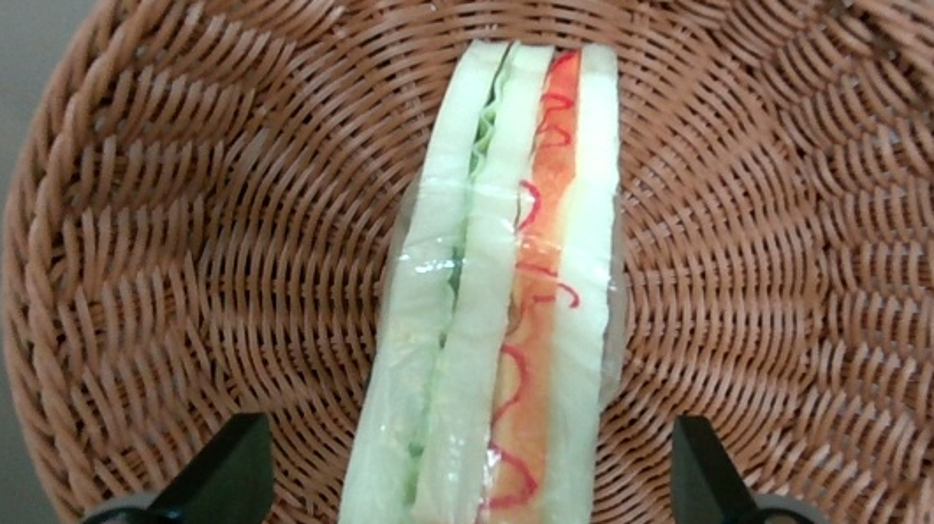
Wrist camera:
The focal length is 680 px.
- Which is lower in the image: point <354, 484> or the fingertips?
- point <354, 484>
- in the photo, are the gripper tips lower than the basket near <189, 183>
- yes
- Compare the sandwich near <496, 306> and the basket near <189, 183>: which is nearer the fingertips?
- the sandwich
